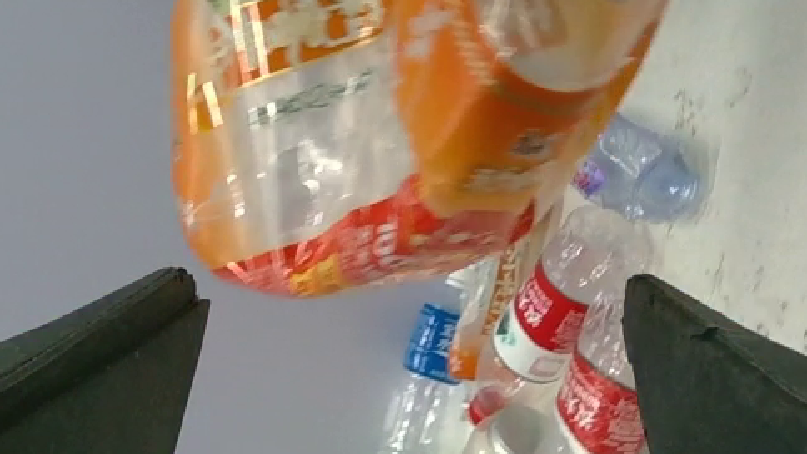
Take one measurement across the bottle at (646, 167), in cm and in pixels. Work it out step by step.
Real size: about 6.2 cm
Edge pixels: (625, 216), (661, 136)
Size in pixels = sqrt((661 - 625)^2 + (216 - 136)^2) = 88 px
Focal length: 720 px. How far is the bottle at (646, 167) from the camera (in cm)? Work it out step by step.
Depth = focal length * real size / size in pixels = 720 * 6.2 / 88 = 50.7 cm
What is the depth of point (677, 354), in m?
0.12
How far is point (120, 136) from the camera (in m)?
0.68
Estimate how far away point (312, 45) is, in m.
0.16
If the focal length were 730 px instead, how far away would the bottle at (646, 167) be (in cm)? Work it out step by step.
Depth = focal length * real size / size in pixels = 730 * 6.2 / 88 = 51.4 cm
